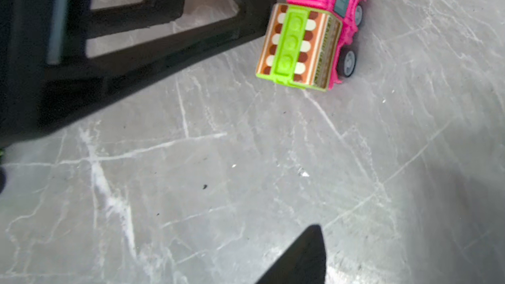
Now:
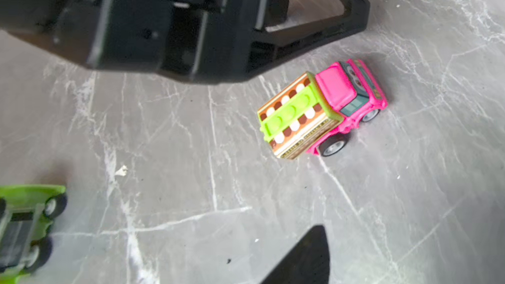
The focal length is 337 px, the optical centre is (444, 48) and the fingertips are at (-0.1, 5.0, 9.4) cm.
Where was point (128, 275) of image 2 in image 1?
[95, 204]
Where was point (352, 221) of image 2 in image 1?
[336, 144]
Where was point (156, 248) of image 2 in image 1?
[124, 176]
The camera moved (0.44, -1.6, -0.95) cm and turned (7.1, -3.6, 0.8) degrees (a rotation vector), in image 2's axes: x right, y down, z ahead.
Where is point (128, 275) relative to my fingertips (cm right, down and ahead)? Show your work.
Match in image 1: (95, 204)
Lens distortion: small, but non-square pixels can throw off triangulation
Depth: about 17.3 cm
Right of the camera: about -16.2 cm
Down from the camera: about 11.0 cm
Offset = (right, down, depth) - fingertips = (-16.2, 11.0, 17.3) - (-0.1, 5.0, 9.4) = (-16.1, 6.0, 7.9) cm
Between the fingers? no
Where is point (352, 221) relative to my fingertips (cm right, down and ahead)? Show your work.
Match in image 1: (336, 144)
Lens distortion: small, but non-square pixels can throw off triangulation
Depth: about 16.0 cm
Right of the camera: about -4.3 cm
Down from the camera: about 7.7 cm
Offset = (right, down, depth) - fingertips = (-4.3, 7.7, 16.0) - (-0.1, 5.0, 9.4) = (-4.2, 2.7, 6.6) cm
Between the fingers? no
